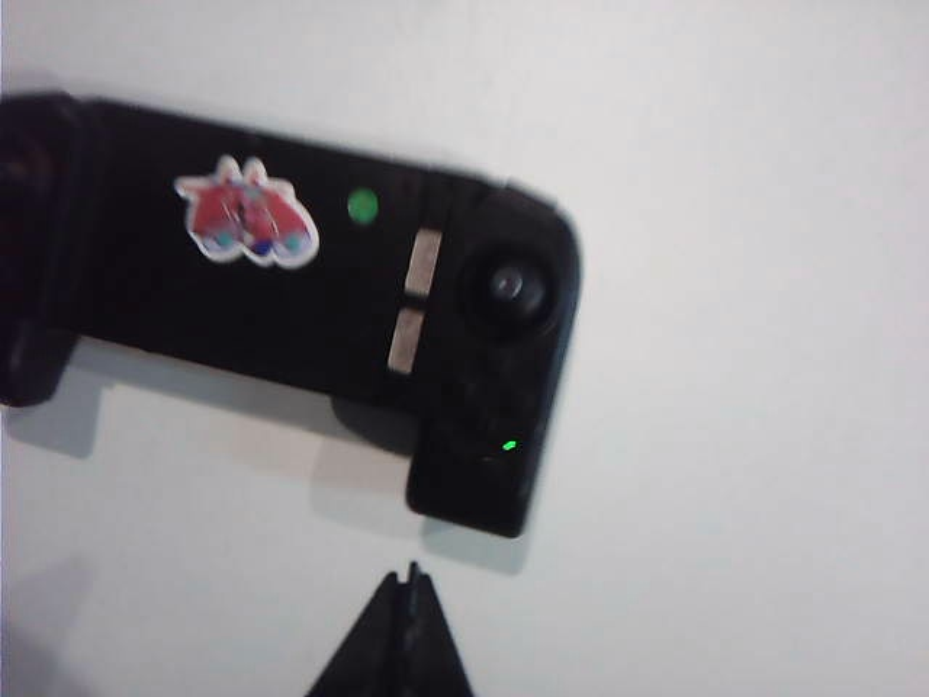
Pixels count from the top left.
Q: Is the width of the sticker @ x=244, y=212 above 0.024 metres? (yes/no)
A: Yes.
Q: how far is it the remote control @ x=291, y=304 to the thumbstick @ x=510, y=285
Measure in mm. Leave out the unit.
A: 71
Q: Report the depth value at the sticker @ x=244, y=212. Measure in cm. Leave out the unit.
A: 20.9
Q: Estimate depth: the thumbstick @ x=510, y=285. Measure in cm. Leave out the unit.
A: 18.8
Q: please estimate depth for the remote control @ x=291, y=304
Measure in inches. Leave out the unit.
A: 8.2
